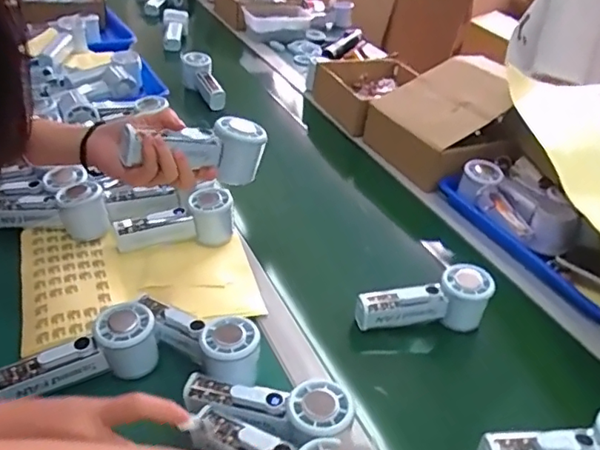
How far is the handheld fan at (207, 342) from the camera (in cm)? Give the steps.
Endpoints: (139, 301), (258, 328)
Real size ≈ 12.6 cm
Size in pixels = √((258 - 139)² + (328 - 301)²) = 122 px
Focal length ≈ 550 px
Depth = focal length × real size / size in pixels = 550 × 12.6 / 122 = 56.8 cm
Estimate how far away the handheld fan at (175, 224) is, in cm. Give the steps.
Endpoints: (112, 223), (233, 216)
Real size ≈ 15.8 cm
Size in pixels = √((233 - 112)² + (223 - 216)²) = 121 px
Depth = focal length × real size / size in pixels = 550 × 15.8 / 121 = 71.8 cm
